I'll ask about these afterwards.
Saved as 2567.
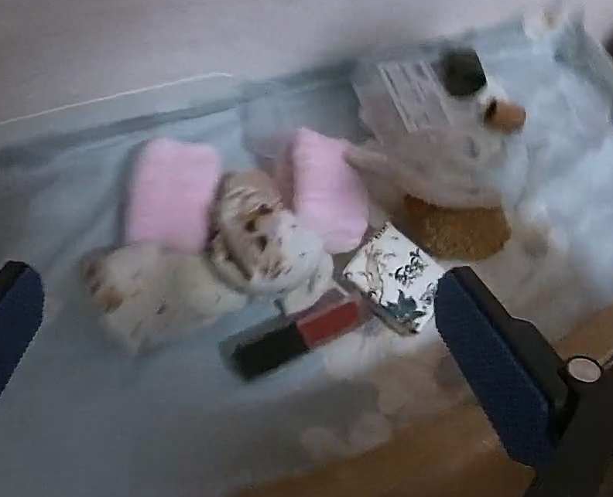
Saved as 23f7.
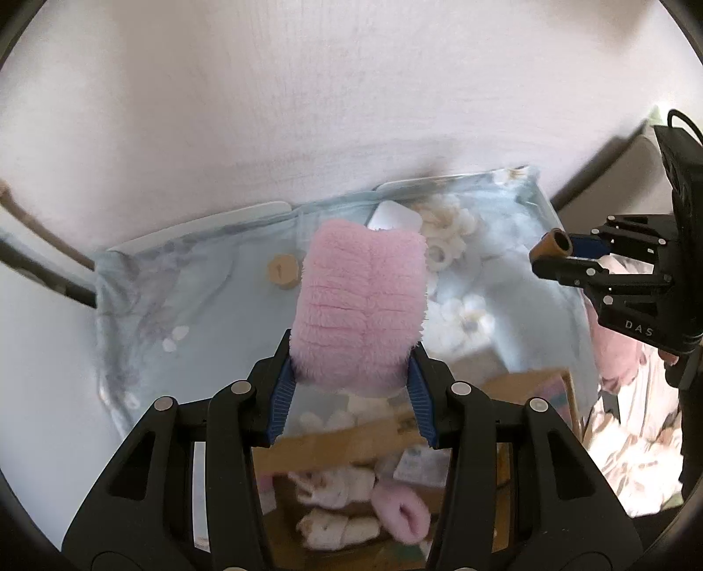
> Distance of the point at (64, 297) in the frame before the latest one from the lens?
It's 10.9 inches away.
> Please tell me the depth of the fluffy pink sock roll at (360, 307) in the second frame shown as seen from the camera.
The camera is 4.4 inches from the fluffy pink sock roll at (360, 307) in the second frame shown.
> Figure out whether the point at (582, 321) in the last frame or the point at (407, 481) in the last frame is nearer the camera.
The point at (407, 481) in the last frame, it seems.
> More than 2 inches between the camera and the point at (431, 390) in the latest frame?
yes
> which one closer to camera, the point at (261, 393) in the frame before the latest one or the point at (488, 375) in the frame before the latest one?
The point at (488, 375) in the frame before the latest one is closest.
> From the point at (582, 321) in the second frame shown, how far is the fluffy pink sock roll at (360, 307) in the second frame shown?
The distance is about 16.1 inches.
